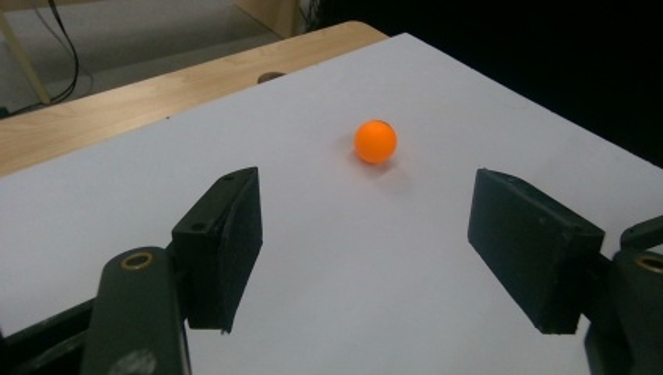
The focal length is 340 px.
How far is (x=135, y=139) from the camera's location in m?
0.31

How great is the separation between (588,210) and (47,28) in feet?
7.13

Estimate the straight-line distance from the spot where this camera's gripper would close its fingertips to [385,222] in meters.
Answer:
0.18

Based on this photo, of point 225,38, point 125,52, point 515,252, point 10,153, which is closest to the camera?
point 515,252

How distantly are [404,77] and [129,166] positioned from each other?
1.117 ft

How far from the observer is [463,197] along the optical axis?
32.1cm

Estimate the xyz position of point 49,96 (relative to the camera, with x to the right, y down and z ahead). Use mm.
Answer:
(-1113, -362, 1327)

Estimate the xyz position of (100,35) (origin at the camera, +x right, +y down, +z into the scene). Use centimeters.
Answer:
(-115.2, -76.3, 168.0)

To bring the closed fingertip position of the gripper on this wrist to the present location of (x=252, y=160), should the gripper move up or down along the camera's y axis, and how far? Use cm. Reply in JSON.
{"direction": "up", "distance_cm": 2.7}

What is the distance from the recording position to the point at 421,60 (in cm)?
48.8

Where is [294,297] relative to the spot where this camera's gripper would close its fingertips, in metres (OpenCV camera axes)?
(-0.035, 0.074, 0.121)

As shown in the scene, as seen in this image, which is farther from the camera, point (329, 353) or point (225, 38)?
point (225, 38)

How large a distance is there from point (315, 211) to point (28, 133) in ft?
0.94

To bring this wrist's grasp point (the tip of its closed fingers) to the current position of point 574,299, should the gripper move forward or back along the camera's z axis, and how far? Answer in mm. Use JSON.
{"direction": "back", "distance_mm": 39}

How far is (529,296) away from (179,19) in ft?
7.35

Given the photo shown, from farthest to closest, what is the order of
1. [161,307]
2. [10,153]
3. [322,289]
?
[10,153], [322,289], [161,307]

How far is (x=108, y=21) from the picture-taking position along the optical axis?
1775 mm

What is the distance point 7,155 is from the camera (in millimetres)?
302

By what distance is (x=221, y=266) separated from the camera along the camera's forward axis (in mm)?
71

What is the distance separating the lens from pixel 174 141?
314mm

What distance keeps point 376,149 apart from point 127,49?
1794mm

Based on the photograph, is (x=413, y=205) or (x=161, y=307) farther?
(x=413, y=205)

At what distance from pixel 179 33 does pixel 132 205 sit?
1862 mm

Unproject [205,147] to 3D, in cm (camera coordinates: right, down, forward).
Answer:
(-11.6, -3.7, 31.3)

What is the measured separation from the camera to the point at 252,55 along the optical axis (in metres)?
0.47

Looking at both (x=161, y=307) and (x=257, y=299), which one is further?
(x=257, y=299)

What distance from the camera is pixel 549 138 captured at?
40.6 cm
